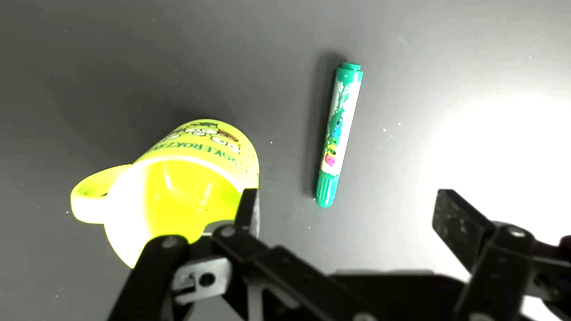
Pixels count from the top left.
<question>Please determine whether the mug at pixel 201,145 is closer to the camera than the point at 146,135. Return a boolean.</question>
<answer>true</answer>
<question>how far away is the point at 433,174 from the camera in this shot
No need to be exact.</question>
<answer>about 0.29 m</answer>
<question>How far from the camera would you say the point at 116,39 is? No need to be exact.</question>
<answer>about 0.24 m</answer>
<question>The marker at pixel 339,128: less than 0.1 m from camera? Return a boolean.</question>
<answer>false</answer>
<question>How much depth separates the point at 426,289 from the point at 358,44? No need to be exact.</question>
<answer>about 0.16 m</answer>
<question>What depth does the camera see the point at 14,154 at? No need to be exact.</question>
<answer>about 0.27 m</answer>
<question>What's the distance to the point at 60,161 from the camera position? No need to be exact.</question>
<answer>about 0.27 m</answer>
